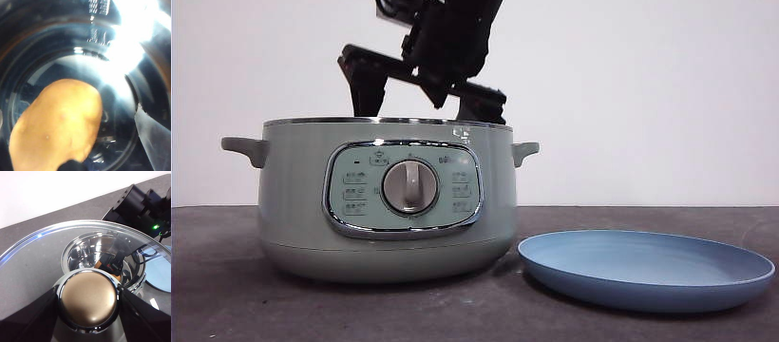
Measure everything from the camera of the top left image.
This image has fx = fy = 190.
Question: How far off is the orange-brown potato at (61, 116) from the hand's fingertips (inches)? Just the number.
Answer: 0.3

